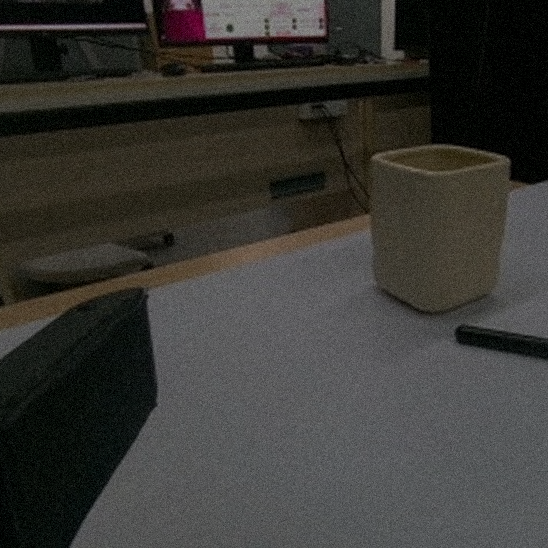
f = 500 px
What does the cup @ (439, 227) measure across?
9.6 centimeters
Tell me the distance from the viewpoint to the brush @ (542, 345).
31.1 centimeters
